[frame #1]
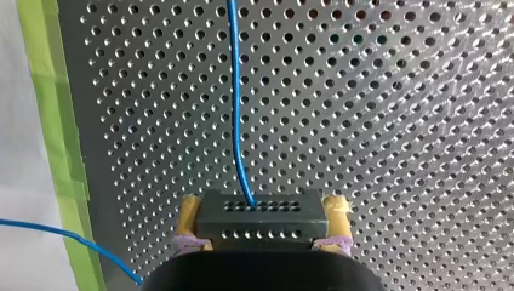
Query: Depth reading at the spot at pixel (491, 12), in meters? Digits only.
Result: 0.295
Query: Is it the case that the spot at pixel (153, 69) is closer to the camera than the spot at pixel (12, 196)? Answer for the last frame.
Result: yes
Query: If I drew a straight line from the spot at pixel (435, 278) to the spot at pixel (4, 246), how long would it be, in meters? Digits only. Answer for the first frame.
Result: 0.563
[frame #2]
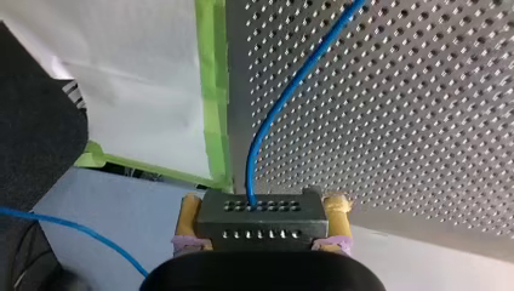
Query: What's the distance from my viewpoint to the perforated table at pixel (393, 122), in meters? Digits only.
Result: 0.474
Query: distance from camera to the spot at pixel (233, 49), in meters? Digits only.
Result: 0.471
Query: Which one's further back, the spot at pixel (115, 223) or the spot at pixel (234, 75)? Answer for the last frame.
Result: spot at pixel (115, 223)
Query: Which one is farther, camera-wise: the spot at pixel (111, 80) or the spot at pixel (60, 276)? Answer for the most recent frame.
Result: spot at pixel (60, 276)
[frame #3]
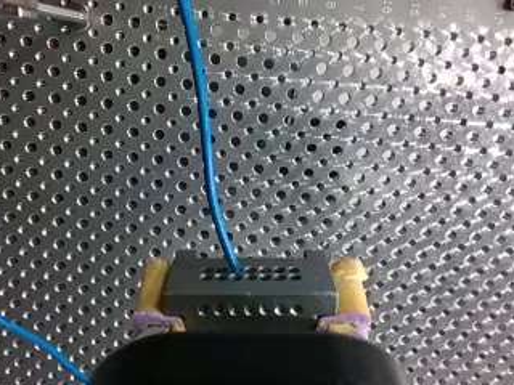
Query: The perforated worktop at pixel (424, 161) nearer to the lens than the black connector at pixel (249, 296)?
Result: no
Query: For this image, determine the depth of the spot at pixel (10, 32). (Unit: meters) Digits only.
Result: 0.357
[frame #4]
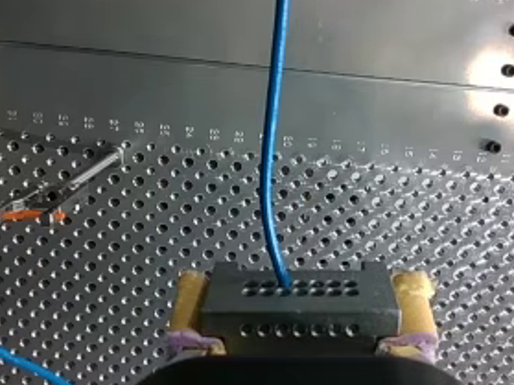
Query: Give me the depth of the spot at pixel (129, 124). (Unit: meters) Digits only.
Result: 0.455
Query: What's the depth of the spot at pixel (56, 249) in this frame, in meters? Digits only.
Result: 0.487
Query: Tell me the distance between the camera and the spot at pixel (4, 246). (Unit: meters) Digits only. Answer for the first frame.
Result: 0.502
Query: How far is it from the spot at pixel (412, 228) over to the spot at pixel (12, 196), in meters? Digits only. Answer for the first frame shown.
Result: 0.479
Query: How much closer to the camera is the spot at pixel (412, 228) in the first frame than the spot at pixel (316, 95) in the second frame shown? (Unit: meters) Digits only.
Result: 0.083
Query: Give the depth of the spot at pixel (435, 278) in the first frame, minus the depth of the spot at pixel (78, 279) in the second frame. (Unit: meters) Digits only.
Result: -0.586
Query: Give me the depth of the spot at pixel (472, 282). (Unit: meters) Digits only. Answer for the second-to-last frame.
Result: 0.407
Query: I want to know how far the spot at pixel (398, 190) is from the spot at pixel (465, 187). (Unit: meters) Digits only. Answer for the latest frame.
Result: 0.055
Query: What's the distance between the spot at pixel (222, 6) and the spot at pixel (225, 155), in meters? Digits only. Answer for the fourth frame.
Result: 0.114
